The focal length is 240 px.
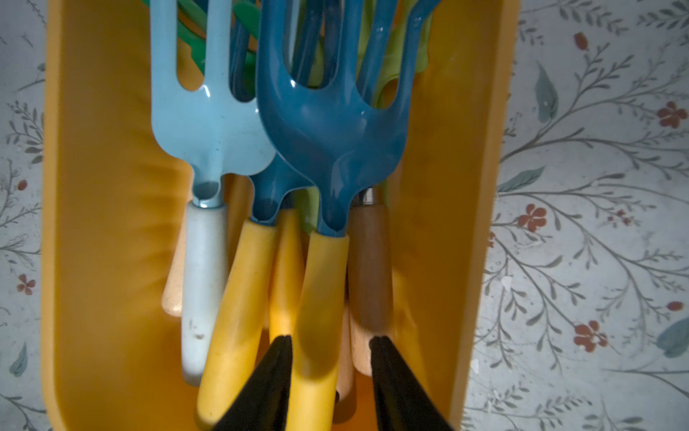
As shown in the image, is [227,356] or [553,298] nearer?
[227,356]

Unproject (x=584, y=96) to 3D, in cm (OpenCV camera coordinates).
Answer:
(14.6, -6.3, 14.1)

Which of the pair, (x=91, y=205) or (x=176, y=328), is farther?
(x=176, y=328)

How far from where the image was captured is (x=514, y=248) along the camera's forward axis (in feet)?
0.488

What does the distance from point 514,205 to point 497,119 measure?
9.0 centimetres

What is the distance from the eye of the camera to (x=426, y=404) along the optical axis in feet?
0.203

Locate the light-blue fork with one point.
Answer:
[208, 123]

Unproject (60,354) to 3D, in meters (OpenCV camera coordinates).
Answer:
(-0.114, 0.055, 0.100)

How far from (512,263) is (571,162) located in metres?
0.065

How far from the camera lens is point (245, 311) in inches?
4.71

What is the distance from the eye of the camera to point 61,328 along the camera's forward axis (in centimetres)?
10.0

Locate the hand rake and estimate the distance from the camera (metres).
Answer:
(327, 123), 0.099 metres

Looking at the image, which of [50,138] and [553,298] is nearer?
[50,138]

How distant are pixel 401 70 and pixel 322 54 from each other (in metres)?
0.039

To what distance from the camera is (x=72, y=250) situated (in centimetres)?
10.3

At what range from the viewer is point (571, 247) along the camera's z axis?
0.147 metres

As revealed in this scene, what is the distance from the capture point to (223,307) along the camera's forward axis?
0.395 feet

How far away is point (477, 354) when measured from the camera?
154 millimetres

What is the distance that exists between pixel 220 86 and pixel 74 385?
0.135m
